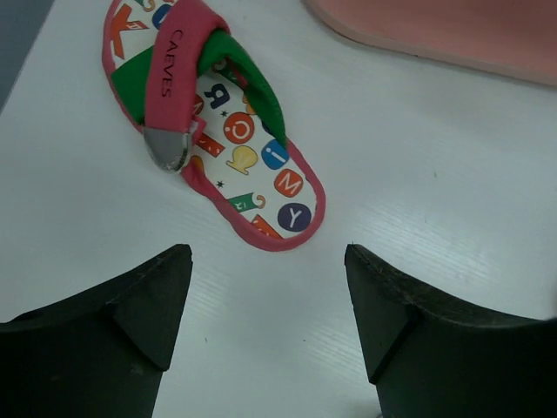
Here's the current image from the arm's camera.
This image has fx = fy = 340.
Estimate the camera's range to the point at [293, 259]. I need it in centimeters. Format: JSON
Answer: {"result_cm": 31.4}
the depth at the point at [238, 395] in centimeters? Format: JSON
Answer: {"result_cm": 31.2}
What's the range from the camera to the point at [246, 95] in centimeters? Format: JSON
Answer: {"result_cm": 27.6}
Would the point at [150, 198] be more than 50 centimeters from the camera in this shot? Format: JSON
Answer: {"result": false}
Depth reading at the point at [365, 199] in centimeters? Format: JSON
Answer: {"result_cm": 31.7}
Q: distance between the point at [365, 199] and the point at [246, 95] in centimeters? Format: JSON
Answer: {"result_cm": 14.1}
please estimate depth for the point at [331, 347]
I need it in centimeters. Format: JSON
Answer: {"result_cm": 31.6}
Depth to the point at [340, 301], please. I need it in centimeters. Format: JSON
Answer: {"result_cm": 31.6}
